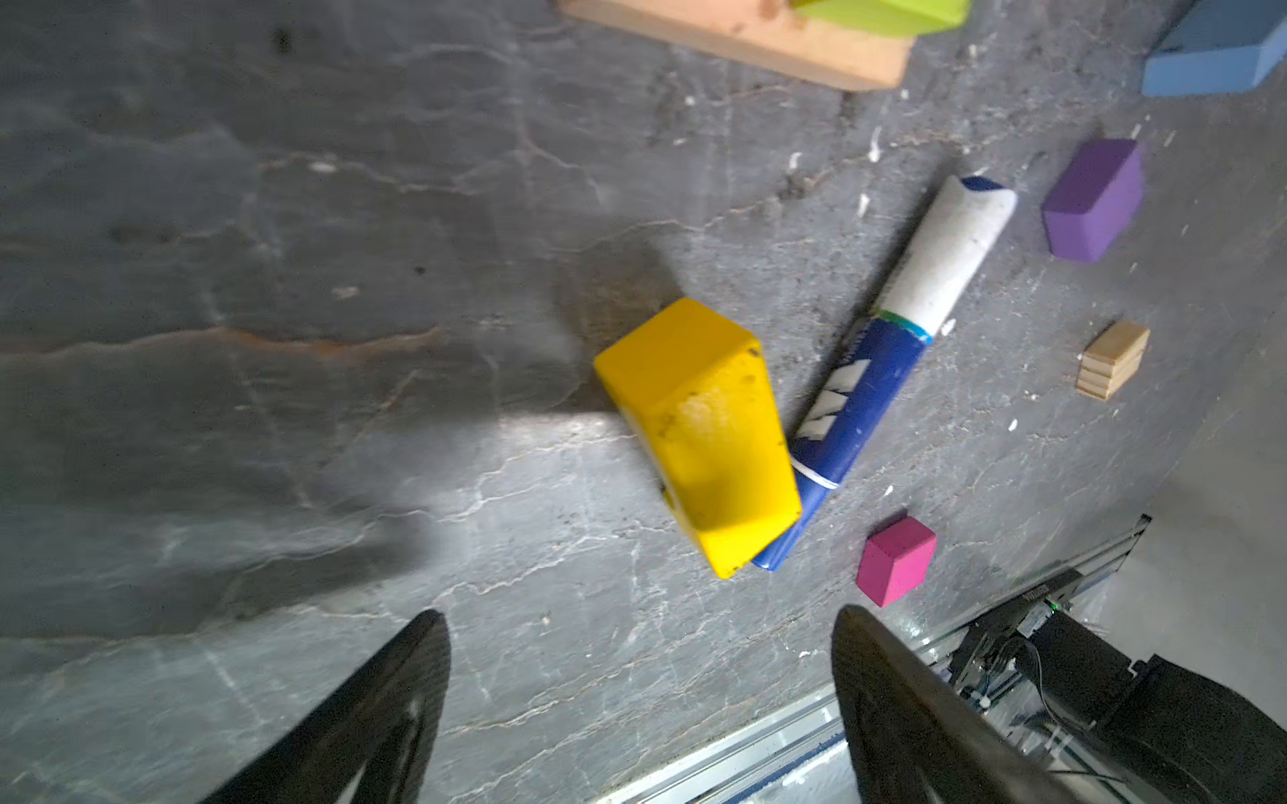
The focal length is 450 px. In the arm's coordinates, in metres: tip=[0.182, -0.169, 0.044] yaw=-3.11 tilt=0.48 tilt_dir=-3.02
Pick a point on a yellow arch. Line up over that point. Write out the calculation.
Yellow arch: pixel (696, 431)
Where the gripper would land: (574, 524)
Gap right in the picture ≈ 0.017 m
Gap up in the picture ≈ 0.038 m
Picture right, in the arm's axes = (cos(yaw), sin(yaw)) = (cos(-3.11), sin(-3.11)) = (-1.000, -0.032)
Picture up, in the arm's axes = (-sin(yaw), cos(yaw)) = (0.032, -1.000)
Move = gap right × picture right + gap up × picture up = 0.017 × (-1.000, -0.032) + 0.038 × (0.032, -1.000) = (-0.016, -0.039) m
Goal = tip + move = (0.182, -0.169) + (-0.016, -0.039) = (0.166, -0.208) m
Distance to move = √((-0.016)² + (-0.039)²) = 0.042 m
Lined up already (within 0.02 m)? 0.042 ≥ 0.02, so no
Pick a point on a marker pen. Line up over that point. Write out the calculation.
Marker pen: pixel (899, 333)
Where the gripper would land: (574, 524)
Gap right in the picture ≈ 0.097 m
Gap up in the picture ≈ 0.041 m
Picture right, in the arm's axes = (cos(yaw), sin(yaw)) = (cos(-3.11), sin(-3.11)) = (-1.000, -0.032)
Picture up, in the arm's axes = (-sin(yaw), cos(yaw)) = (0.032, -1.000)
Move = gap right × picture right + gap up × picture up = 0.097 × (-1.000, -0.032) + 0.041 × (0.032, -1.000) = (-0.096, -0.044) m
Goal = tip + move = (0.182, -0.169) + (-0.096, -0.044) = (0.086, -0.213) m
Distance to move = √((-0.096)² + (-0.044)²) = 0.106 m
Lined up already (within 0.02 m)? 0.106 ≥ 0.02, so no
